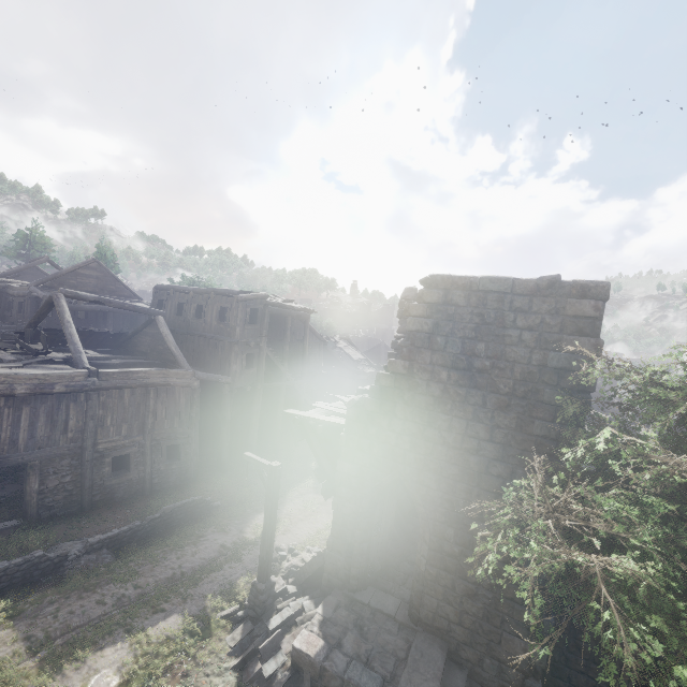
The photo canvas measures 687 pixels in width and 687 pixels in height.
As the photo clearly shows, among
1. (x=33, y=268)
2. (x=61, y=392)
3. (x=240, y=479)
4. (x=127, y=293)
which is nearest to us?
(x=61, y=392)

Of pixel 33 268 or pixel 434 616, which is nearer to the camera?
pixel 434 616

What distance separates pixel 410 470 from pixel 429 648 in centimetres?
444

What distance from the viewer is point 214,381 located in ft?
62.1

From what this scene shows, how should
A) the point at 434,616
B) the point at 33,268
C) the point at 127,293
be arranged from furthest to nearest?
the point at 33,268, the point at 127,293, the point at 434,616

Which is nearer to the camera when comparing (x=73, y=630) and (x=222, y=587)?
(x=73, y=630)

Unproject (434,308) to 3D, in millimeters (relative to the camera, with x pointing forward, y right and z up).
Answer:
(9344, 2467, 949)

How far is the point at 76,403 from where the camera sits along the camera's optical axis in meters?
13.8

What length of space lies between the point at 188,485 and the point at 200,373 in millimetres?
5858

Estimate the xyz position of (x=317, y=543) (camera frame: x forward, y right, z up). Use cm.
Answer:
(1448, -111, -844)

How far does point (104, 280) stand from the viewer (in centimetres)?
3056

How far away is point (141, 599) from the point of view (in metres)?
10.2

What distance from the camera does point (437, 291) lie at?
9.27m

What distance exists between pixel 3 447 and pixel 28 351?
5.09 m

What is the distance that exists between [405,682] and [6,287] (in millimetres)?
37608

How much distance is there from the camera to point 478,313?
29.0 ft

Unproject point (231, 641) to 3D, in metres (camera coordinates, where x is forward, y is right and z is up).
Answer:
(9.41, -3.07, -8.16)

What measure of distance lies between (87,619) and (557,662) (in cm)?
1255

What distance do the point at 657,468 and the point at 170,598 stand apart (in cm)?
1264

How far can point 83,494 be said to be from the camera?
1415 cm

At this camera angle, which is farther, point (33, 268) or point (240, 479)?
point (33, 268)

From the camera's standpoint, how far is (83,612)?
9.44 metres

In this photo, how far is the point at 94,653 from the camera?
8.38 m
